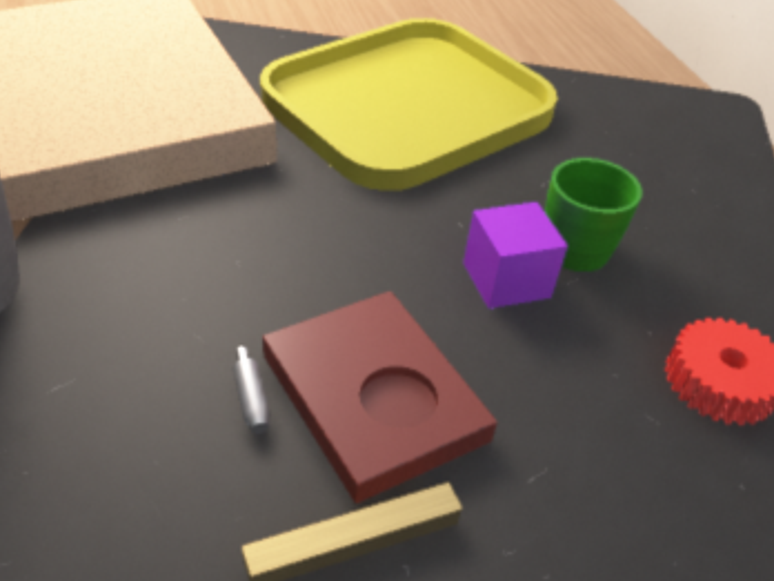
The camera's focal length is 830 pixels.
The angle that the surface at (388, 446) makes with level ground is 0°.
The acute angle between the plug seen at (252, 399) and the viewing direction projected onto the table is 21°.
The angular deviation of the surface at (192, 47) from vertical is 90°.
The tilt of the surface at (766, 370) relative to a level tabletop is 0°.
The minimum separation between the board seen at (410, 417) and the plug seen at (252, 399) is 6 millimetres.
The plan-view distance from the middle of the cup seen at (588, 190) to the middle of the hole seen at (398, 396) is 159 millimetres.
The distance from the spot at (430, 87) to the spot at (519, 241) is 200 millimetres.
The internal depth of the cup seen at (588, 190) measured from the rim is 38 millimetres.
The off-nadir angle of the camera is 46°.
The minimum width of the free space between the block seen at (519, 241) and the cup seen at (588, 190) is 7 millimetres.
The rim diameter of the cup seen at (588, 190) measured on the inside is 42 millimetres.
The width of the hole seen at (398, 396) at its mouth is 34 millimetres.
